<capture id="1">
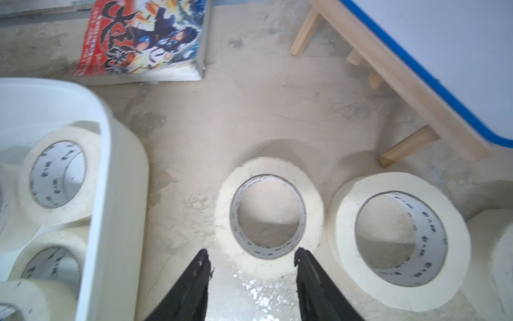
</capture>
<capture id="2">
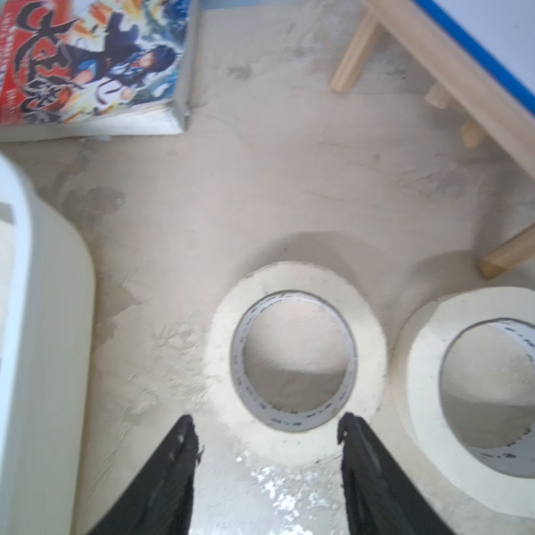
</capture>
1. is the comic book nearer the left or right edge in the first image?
left
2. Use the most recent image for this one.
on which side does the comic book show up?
left
